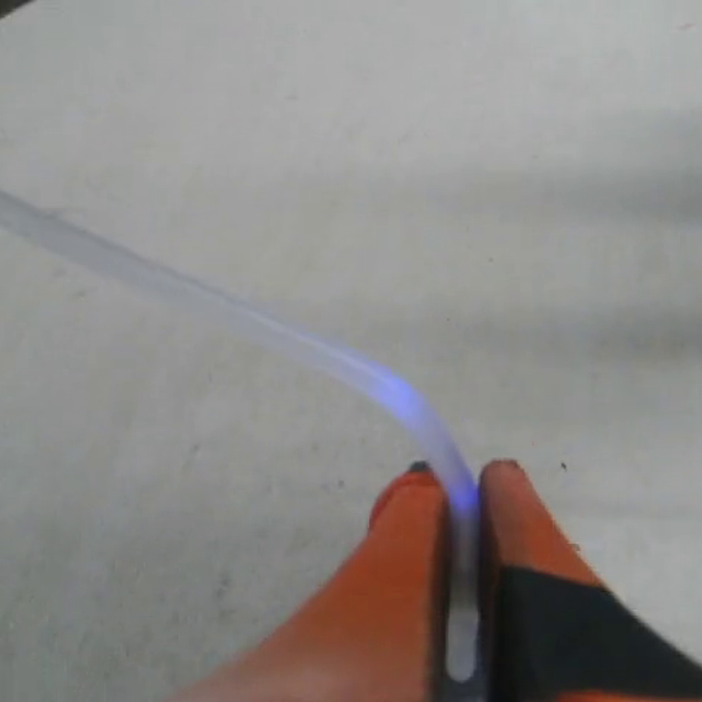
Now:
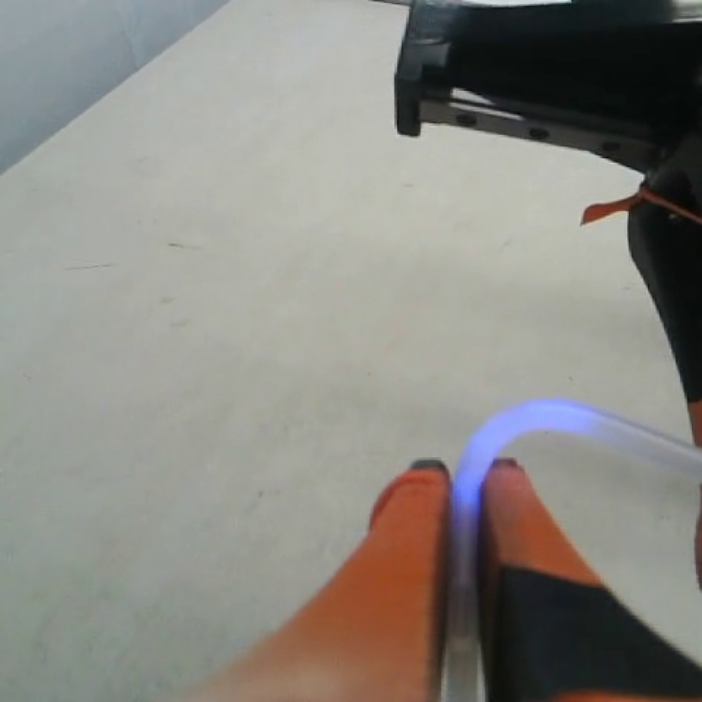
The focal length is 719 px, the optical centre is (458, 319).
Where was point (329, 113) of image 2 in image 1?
[193, 36]
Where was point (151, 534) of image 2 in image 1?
[90, 511]
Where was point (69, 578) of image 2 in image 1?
[16, 573]
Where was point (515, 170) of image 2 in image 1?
[402, 56]
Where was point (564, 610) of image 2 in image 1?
on the gripper
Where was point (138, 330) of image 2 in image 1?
[35, 310]
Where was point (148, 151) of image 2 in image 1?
[8, 120]
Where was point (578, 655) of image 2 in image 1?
on the gripper
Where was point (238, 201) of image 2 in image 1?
[113, 152]
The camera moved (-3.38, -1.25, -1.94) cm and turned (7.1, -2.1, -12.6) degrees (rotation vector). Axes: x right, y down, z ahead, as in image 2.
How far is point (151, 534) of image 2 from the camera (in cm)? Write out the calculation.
Same point in image 1: (90, 511)
Lens distortion: small
With the camera's turn undone = (90, 511) rotated by (-7.1, 2.1, 12.6) degrees = (68, 520)
Disparity in x = 68 - 151 = -83 px
Pixels from centre = 68 - 458 = -390 px
Depth = (focal length · move right - pixels from centre · move ahead) / disparity = (719 · (-3.38) - (-390) · (-1.94)) / (-83) = (-2430.22 - 756.6) / (-83) = -3186.82 / (-83) = 38.4 cm
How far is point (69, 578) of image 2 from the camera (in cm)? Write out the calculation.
Same point in image 1: (16, 573)
Lens distortion: small
With the camera's turn undone = (16, 573) rotated by (-7.1, 2.1, 12.6) degrees = (-22, 566)
Disparity in x = -22 - 69 = -91 px
Pixels from centre = -22 - 458 = -480 px
Depth = (focal length · move right - pixels from centre · move ahead) / disparity = (719 · (-3.38) - (-480) · (-1.94)) / (-91) = (-2430.22 - 931.2) / (-91) = -3361.42 / (-91) = 36.9 cm
